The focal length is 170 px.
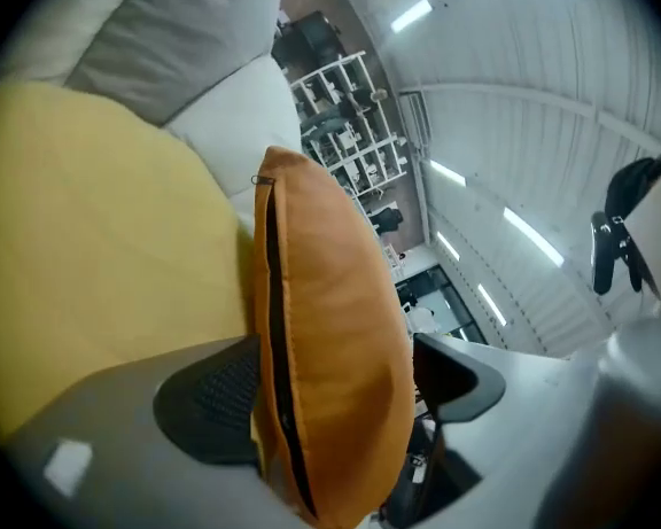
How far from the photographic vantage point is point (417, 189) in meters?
4.800

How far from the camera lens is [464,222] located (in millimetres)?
3691

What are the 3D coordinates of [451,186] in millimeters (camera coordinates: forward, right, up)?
(3506, 3007, 1927)

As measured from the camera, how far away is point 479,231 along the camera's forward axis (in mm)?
3213

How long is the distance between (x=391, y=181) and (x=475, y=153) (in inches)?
97.58

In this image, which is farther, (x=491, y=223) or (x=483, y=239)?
(x=483, y=239)

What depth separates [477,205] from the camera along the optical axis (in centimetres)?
286.8

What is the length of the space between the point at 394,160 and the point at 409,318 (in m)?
3.731

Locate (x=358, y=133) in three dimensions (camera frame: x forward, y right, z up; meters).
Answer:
(3.304, 0.617, 2.974)

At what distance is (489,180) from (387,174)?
8.120 ft

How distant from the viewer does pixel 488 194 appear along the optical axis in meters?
2.389

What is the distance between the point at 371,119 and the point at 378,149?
0.738m

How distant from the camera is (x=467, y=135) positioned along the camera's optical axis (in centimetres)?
210.8

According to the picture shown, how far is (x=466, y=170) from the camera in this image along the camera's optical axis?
2681 millimetres

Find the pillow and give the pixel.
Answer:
[336, 310]

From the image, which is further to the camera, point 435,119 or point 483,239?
point 483,239

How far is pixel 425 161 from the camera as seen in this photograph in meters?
3.706

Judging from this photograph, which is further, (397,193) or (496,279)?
(397,193)
